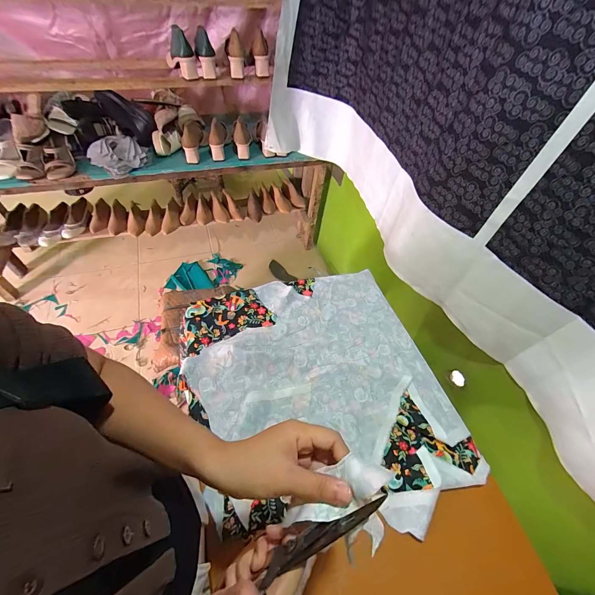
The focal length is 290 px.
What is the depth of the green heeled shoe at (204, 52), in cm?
102.2
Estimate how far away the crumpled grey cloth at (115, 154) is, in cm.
109.8
